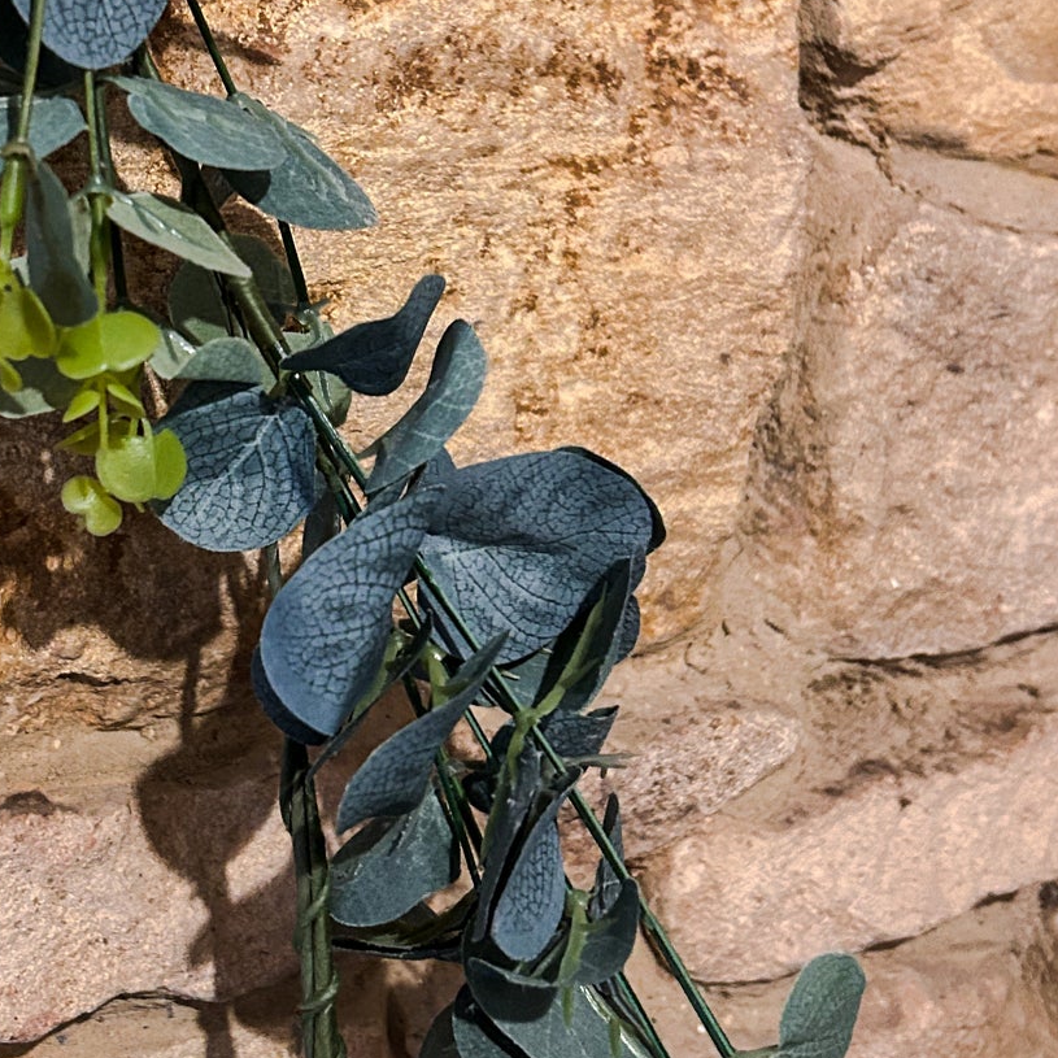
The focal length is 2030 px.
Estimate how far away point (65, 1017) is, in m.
0.550
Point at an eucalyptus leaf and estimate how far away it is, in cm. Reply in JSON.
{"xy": [532, 538], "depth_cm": 45.4}
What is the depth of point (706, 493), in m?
0.616
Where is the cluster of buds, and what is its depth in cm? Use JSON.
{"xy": [73, 378], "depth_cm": 40.0}
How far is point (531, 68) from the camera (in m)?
0.562
